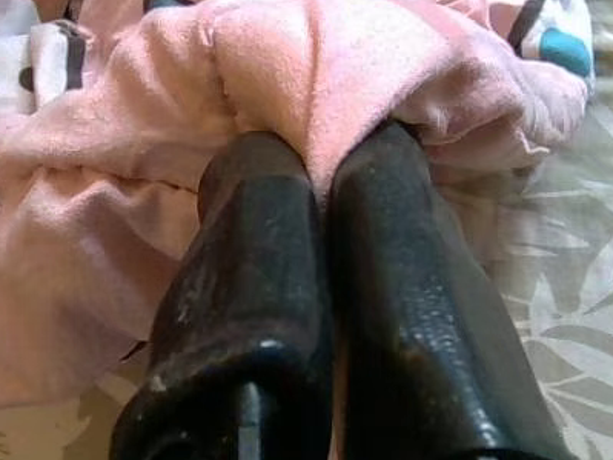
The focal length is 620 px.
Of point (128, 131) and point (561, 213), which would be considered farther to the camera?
point (561, 213)

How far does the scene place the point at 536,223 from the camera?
1.003 ft

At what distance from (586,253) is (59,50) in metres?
0.30

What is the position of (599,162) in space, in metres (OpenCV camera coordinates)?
(0.148, -0.034, 0.311)

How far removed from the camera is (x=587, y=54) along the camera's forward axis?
11.62 inches

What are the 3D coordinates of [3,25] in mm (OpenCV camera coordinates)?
(-190, -128, 377)

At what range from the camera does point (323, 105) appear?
0.259 feet

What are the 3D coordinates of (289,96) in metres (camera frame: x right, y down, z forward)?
(-0.003, -0.018, 0.083)

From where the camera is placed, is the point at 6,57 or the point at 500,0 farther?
the point at 6,57

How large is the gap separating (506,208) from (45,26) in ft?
0.91

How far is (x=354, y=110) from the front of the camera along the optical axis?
7.8 cm

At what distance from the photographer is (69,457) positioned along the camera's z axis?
0.33 m

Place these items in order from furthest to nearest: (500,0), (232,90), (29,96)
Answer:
(29,96), (500,0), (232,90)

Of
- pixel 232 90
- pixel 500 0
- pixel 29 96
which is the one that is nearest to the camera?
pixel 232 90

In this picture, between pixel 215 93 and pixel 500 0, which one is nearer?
pixel 215 93

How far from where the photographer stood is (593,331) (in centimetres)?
28.2

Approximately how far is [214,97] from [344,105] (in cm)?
2.9

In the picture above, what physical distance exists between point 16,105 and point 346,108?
0.32 meters

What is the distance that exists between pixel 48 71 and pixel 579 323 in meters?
0.31

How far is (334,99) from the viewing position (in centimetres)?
8.0

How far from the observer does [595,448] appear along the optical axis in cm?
26.5

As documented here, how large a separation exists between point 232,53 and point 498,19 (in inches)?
9.38

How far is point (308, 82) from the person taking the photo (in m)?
0.08
